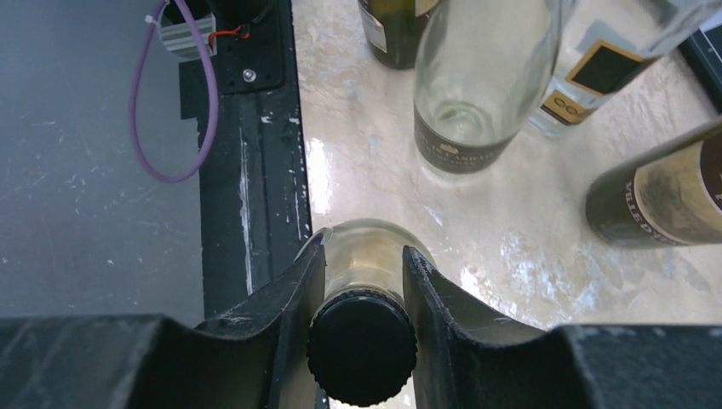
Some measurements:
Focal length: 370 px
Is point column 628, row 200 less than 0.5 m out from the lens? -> Yep.
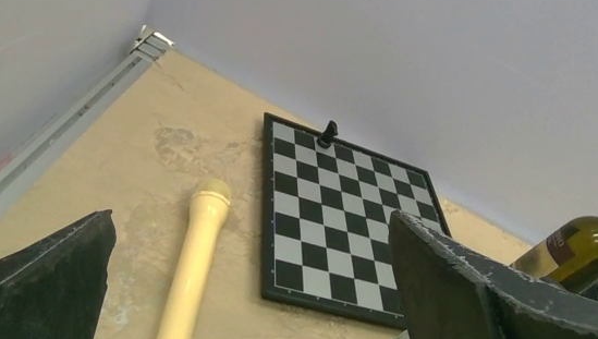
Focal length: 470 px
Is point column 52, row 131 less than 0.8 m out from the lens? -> Yep.
